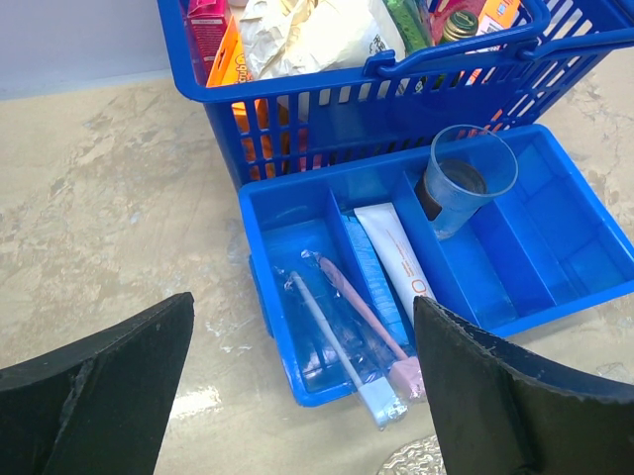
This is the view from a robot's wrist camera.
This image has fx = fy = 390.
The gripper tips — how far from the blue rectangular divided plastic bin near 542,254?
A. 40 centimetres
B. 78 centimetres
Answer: A
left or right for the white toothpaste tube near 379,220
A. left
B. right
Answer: B
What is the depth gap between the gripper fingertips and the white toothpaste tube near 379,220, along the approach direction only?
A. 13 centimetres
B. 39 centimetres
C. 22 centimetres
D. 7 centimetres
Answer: C
